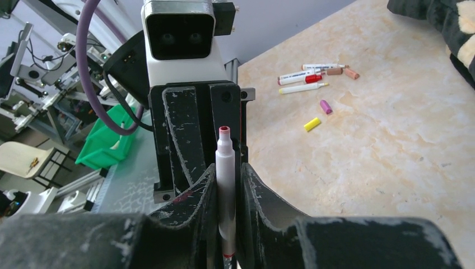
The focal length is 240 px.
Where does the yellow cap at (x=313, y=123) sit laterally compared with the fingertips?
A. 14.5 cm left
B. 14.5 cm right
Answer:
B
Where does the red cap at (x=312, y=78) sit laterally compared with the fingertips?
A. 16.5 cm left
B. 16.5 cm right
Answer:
B
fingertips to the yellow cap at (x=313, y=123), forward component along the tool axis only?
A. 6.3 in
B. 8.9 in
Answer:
B
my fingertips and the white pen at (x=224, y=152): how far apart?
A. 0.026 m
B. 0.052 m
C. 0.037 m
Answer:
C
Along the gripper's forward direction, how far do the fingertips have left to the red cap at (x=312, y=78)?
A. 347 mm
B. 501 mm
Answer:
A
